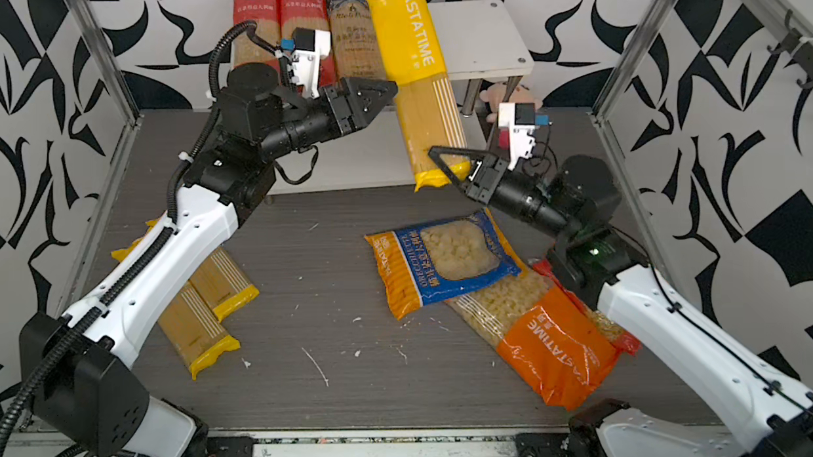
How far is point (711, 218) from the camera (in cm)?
91.7
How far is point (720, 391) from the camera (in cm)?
45.0
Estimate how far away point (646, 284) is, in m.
0.533
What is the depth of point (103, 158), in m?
1.185
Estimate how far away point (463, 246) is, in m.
0.954
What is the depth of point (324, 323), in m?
0.902
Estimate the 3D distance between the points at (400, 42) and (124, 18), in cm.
67.5
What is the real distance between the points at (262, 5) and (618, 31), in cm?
79.9
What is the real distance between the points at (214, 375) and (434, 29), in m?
0.661
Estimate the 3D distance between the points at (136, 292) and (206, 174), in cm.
14.7
